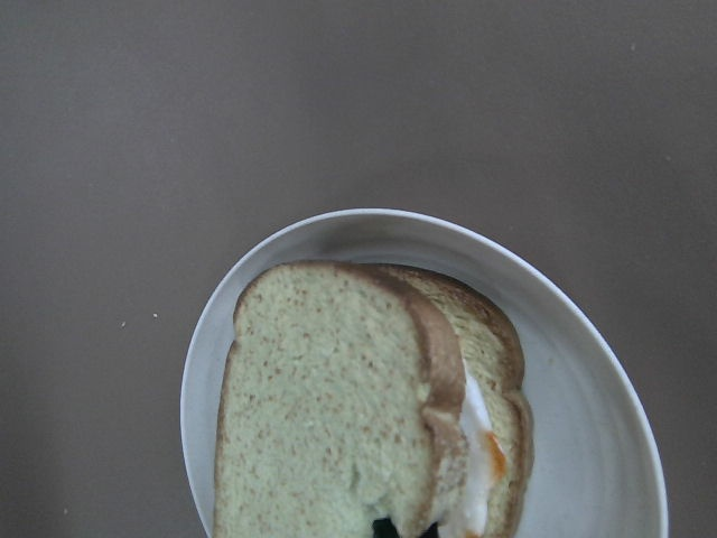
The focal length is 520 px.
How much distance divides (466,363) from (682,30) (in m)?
0.13

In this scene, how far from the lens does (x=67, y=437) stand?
354mm

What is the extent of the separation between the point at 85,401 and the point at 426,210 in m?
0.27

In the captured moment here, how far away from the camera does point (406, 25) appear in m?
0.21

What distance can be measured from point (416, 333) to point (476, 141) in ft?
0.28

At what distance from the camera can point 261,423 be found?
0.672ft

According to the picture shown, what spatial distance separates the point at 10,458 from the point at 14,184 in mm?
208

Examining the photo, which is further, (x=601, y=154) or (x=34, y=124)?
(x=34, y=124)

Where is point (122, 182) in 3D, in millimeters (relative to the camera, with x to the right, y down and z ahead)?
(-141, -51, 307)

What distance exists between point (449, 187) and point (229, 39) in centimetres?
14.0

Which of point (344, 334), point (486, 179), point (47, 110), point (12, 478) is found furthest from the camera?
point (12, 478)

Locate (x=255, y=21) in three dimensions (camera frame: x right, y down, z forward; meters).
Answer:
(-0.051, -0.119, 0.252)

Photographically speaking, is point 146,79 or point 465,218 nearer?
point 465,218

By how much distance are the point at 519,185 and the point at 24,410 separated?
0.38 metres

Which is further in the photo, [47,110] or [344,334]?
[47,110]

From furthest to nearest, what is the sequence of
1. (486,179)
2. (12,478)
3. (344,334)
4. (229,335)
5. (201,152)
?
(12,478)
(201,152)
(229,335)
(486,179)
(344,334)

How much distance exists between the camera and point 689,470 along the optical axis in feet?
0.58

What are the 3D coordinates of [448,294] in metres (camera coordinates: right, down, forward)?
(0.033, 0.010, 0.192)

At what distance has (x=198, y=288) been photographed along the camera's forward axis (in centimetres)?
28.3

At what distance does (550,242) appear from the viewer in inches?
7.60

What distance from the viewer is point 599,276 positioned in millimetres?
186

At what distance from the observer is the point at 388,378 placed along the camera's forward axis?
0.17 m

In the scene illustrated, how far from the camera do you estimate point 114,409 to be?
0.33 metres
